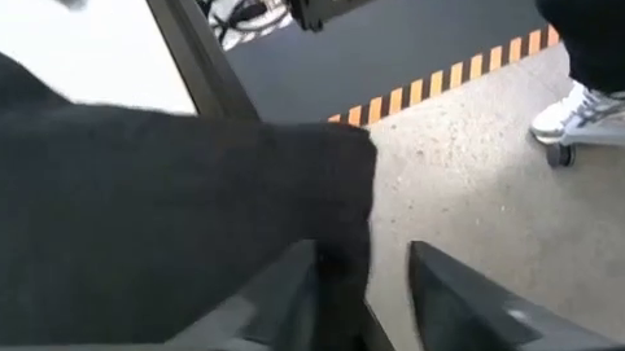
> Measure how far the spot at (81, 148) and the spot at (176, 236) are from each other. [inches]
2 inches.
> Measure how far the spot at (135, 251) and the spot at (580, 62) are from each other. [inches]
33 inches.
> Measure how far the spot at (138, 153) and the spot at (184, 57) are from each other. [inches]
2 inches.
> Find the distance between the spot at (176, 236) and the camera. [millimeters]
127 millimeters.
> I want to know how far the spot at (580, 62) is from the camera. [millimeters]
736 millimeters.
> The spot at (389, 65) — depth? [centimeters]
114 centimeters.
